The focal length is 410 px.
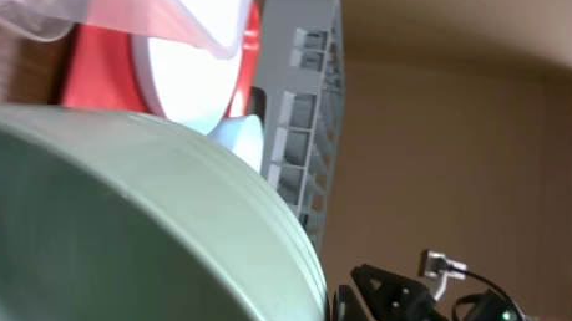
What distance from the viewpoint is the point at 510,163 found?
0.906 m

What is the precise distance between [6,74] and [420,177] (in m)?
0.879

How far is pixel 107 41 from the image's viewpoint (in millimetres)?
274

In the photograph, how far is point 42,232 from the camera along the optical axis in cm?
11.4

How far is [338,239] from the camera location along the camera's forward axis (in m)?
0.986

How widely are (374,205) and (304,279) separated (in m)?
0.925

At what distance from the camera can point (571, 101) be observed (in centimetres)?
87.9

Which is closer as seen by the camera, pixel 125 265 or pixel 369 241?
pixel 125 265

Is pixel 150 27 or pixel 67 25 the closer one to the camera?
pixel 150 27

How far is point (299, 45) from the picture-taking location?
0.561 meters

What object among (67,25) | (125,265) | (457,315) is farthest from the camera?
(457,315)

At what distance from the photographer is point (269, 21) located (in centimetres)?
56.8

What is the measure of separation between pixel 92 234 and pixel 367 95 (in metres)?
0.945

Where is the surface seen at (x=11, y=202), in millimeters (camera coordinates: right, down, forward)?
(-67, 10, 107)

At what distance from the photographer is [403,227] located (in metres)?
0.946

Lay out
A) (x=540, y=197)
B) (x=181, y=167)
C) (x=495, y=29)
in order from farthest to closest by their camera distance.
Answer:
(x=540, y=197)
(x=495, y=29)
(x=181, y=167)

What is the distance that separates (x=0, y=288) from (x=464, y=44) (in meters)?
0.906

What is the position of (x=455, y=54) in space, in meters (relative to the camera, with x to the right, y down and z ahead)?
(0.386, -0.243, 0.885)

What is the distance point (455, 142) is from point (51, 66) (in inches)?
34.98

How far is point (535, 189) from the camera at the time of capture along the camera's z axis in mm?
887

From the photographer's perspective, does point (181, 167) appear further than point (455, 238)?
No

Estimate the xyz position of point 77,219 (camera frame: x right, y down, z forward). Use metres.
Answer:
(-0.056, 0.016, 0.115)

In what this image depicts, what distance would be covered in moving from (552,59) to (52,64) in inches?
37.32
